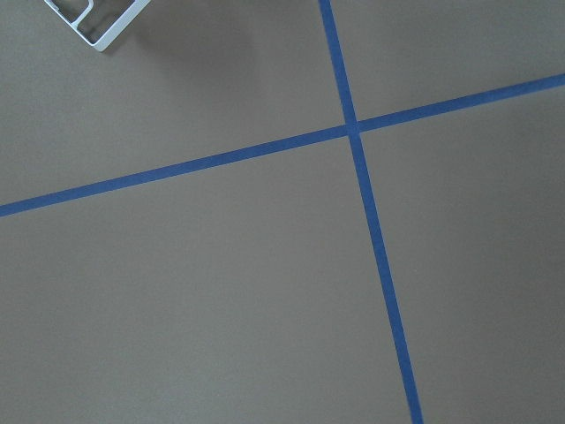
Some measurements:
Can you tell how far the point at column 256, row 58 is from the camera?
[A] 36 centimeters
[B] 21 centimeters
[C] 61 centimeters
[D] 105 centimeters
[A] 36 centimeters
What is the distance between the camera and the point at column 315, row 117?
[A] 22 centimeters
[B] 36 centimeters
[B] 36 centimeters
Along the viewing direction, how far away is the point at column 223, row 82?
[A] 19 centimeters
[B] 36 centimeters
[B] 36 centimeters
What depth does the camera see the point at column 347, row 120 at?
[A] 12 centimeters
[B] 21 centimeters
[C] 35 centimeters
[C] 35 centimeters
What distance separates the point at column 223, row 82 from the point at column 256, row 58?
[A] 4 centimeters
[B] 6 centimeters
[A] 4 centimeters
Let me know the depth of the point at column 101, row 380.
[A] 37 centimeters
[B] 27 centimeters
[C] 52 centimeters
[A] 37 centimeters
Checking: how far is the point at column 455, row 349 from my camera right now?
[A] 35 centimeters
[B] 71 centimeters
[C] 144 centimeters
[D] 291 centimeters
[A] 35 centimeters
